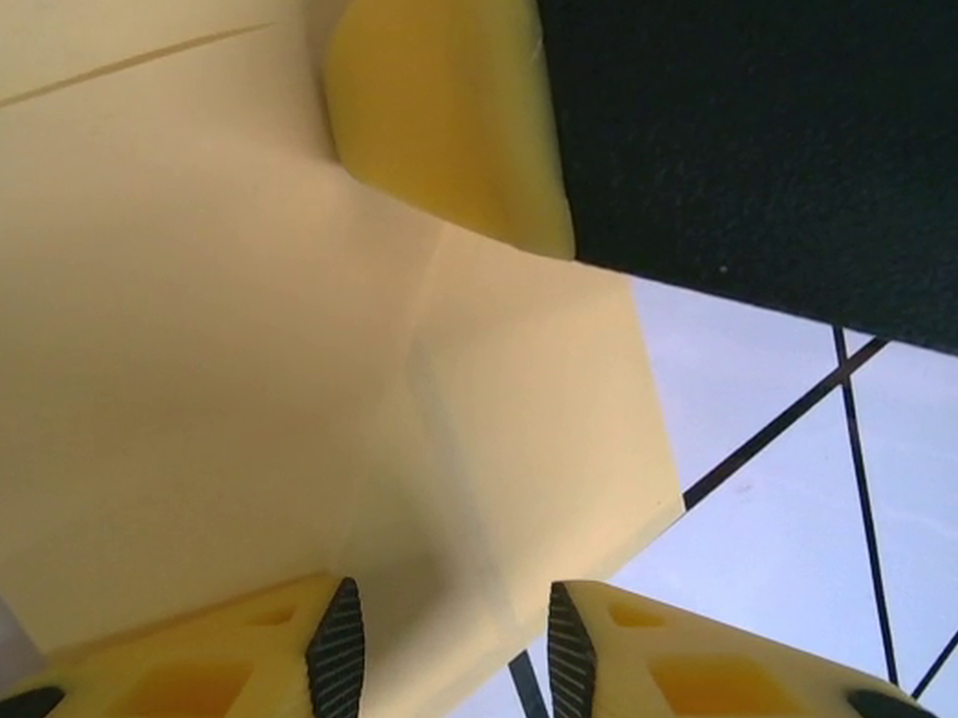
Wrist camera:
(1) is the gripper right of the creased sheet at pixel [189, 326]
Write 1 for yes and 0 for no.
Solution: 1
